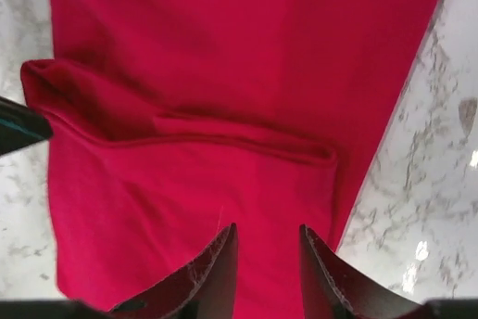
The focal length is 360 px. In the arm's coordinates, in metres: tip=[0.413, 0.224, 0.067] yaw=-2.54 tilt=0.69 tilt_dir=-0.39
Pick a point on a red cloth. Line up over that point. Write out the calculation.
Red cloth: pixel (212, 95)
Spot straight below the gripper: (303, 202)
Error right in the picture ≈ -0.050 m
Error up in the picture ≈ 0.054 m
Picture right, in the arm's axes = (cos(yaw), sin(yaw)) = (cos(-2.54), sin(-2.54)) = (-0.824, -0.566)
Picture up, in the arm's axes = (-sin(yaw), cos(yaw)) = (0.566, -0.824)
Move = error right · picture right + error up · picture up = -0.050 · (-0.824, -0.566) + 0.054 · (0.566, -0.824) = (0.072, -0.016) m
Goal = tip + move = (0.413, 0.224) + (0.072, -0.016) = (0.485, 0.208) m
Distance to move = √(0.072² + (-0.016)²) = 0.074 m
Already lined up (within 0.02 m)? 0.074 ≥ 0.02, so no
